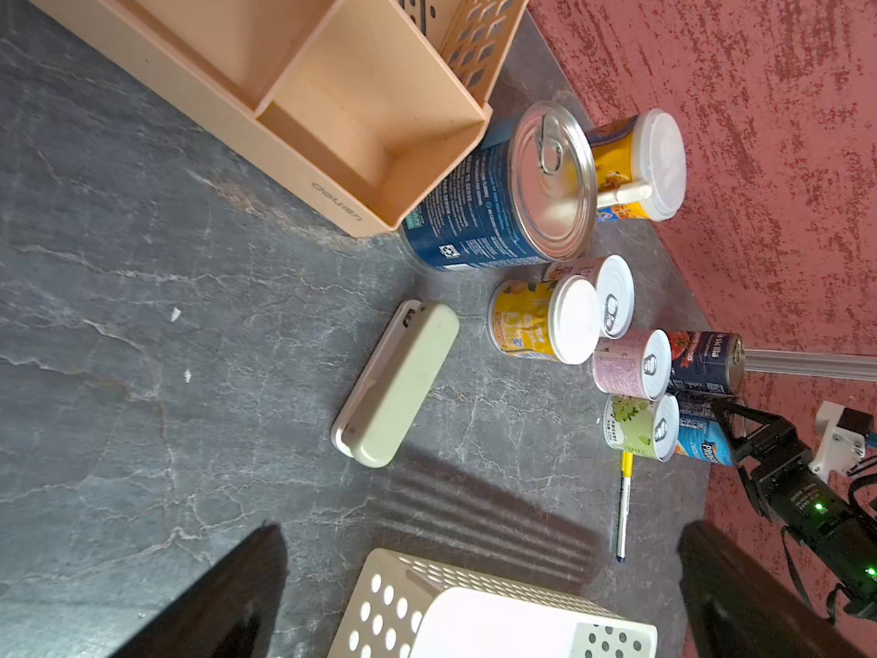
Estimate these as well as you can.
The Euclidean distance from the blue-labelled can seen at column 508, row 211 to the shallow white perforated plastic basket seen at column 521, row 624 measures 37.2 centimeters.
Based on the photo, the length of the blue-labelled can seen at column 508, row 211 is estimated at 12.3 centimeters.
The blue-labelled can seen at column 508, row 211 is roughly 7.2 centimeters across.
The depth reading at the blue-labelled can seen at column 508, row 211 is 21.9 centimeters.
